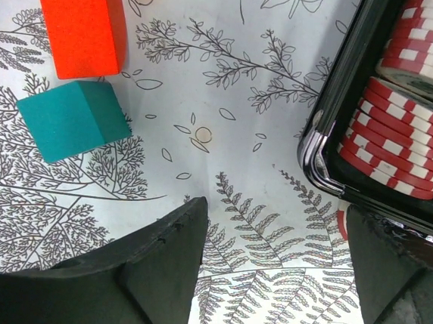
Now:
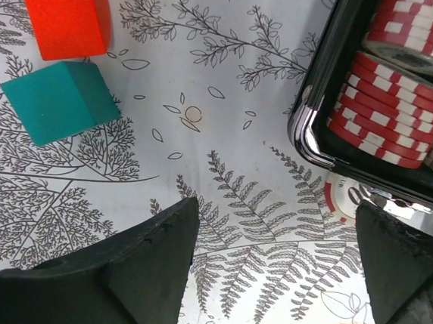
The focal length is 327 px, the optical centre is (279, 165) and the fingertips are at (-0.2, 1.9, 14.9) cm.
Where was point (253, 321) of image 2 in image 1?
out of view
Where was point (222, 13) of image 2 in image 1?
[236, 36]
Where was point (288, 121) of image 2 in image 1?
[298, 144]
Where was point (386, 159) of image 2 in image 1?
[398, 190]
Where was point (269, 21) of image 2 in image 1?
[282, 45]
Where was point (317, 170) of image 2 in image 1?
[327, 196]
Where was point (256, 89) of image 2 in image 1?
[268, 112]
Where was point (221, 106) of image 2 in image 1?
[231, 128]
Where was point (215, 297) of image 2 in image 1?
[218, 323]
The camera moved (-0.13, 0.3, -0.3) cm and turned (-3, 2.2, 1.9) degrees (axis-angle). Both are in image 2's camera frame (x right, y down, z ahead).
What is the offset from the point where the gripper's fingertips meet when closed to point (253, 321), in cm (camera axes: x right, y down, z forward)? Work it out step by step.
Same point in image 1: out of view, so can't triangulate
Estimated depth ≈ 17.9 cm
Right of the camera ≈ -1.4 cm
Down from the camera ≈ 8.7 cm
From the fingertips = (right, down, depth) − fingertips = (-1.4, 8.7, 17.9) − (-0.2, 1.9, 14.9) = (-1.2, 6.8, 3.0) cm
Between the fingers? no
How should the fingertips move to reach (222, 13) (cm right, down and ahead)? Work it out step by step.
Same point in image 1: (236, 36)
Lens distortion: small
Without the rotation = (236, 36) rotated by (3, -2.2, -1.9) degrees = (217, 17)
Parallax in x = 217 − 222 = -5 px, too small to triangulate
Estimated depth ≈ 13.8 cm
Right of the camera = (x − centre x) × depth ÷ focal length = (222 − 279) × 13.8 ÷ 327 = -2.4 cm
Down from the camera = (y − centre y) × depth ÷ focal length = (13 − 165) × 13.8 ÷ 327 = -6.4 cm
From the fingertips = (right, down, depth) − fingertips = (-2.4, -6.4, 13.8) − (-0.2, 1.9, 14.9) = (-2.2, -8.3, -1.1) cm
Between the fingers? no
